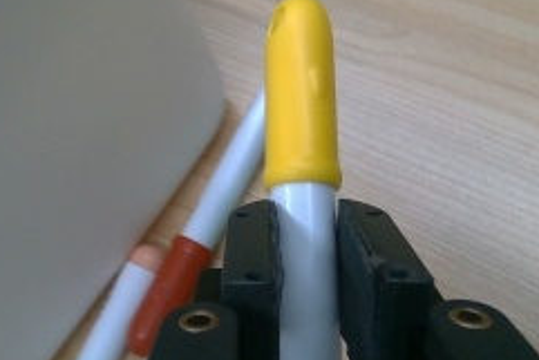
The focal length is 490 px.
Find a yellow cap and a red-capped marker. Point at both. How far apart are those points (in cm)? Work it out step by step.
Yellow cap: at (303, 95), depth ≈ 10.0 cm
Red-capped marker: at (171, 291), depth ≈ 18.1 cm
Gap in the image plane ≈ 6.9 cm
Depth gap = 18.1 - 10.0 = 8.1 cm
Distance = √(gap in the image plane² + depth gap²) = √(6.9² + 8.1²) = 10.6 cm
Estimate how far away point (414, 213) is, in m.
0.184
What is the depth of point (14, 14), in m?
0.109
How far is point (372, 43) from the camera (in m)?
0.215
